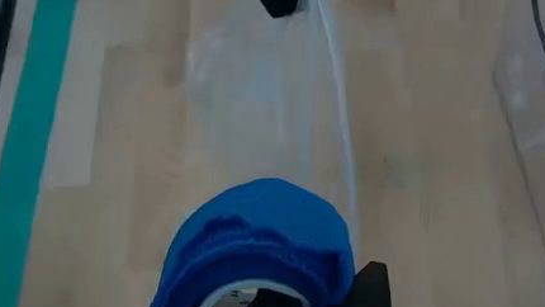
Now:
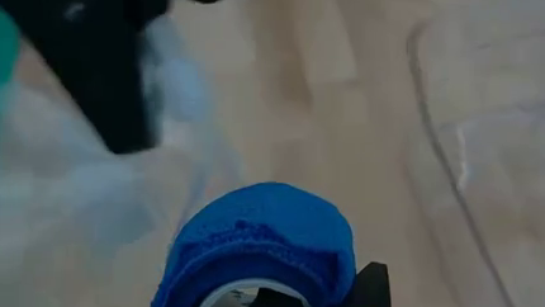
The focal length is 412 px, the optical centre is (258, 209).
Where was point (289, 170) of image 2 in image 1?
[362, 83]
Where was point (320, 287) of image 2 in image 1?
on the gripper
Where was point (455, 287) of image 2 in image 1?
[539, 218]
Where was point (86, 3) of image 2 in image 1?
moved
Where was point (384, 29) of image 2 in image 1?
out of view
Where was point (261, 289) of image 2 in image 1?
on the gripper
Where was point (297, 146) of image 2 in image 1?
[373, 57]
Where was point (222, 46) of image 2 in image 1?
out of view
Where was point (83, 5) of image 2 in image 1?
moved
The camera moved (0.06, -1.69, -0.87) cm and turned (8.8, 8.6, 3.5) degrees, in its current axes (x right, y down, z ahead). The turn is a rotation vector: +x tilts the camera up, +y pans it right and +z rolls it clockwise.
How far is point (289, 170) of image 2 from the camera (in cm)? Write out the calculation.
Match in image 1: (362, 83)
Lens distortion: small
Without the rotation = (362, 83) rotated by (-8.8, -8.6, -3.5) degrees = (290, 148)
Disparity in y = 148 − 170 = -22 px
Pixels from centre = 148 − 209 = -61 px
Depth = (focal length × move down − pixels from centre × move ahead) / disparity = (412 × (-1.69) − (-61) × (-0.87)) / (-22) = (-696.28 − 53.07) / (-22) = -749.35 / (-22) = 34.1 cm
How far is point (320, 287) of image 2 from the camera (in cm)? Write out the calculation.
Match in image 1: it moves with the camera, so can't triangulate
Depth ≈ 8.5 cm
